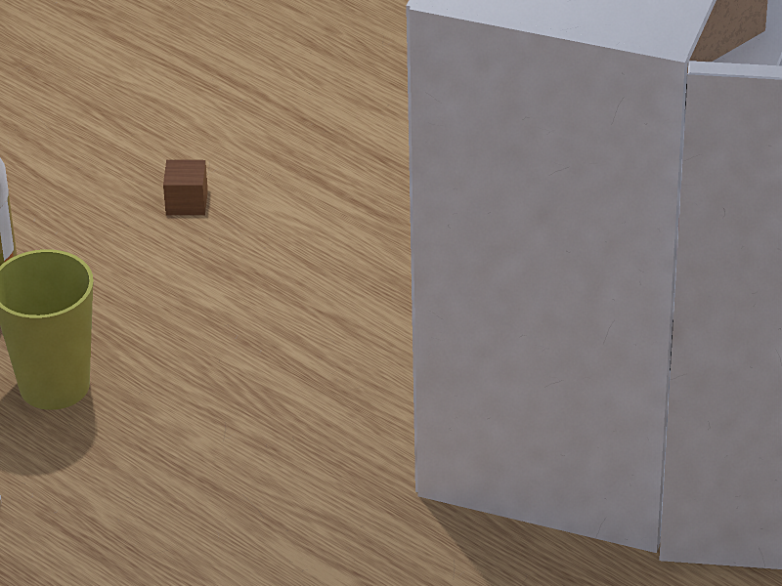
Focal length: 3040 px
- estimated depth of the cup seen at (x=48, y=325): 2.29 meters
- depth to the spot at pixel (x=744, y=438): 2.14 meters
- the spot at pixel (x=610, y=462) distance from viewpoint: 2.19 meters
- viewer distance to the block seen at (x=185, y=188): 2.52 meters
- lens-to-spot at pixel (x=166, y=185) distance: 2.51 meters
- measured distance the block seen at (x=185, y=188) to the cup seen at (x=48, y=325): 0.27 meters
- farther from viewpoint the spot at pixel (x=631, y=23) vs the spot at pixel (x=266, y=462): the spot at pixel (x=266, y=462)
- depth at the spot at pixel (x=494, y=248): 2.10 meters
